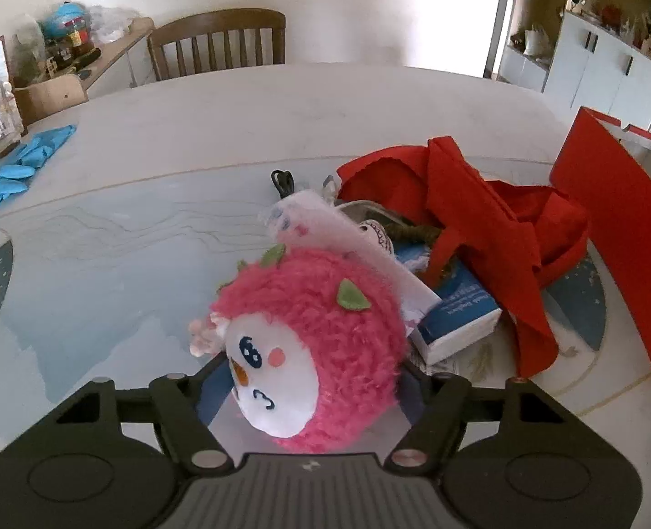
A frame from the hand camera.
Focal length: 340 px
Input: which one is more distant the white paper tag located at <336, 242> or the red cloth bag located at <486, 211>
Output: The red cloth bag is the more distant one.
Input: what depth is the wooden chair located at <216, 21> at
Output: Somewhere near 85 cm.
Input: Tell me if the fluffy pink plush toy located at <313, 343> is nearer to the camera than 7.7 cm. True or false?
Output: false
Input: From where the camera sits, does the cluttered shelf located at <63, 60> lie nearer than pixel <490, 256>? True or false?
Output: false
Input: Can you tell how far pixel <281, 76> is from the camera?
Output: 49 cm, roughly.
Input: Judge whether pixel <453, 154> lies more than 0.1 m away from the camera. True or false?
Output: true
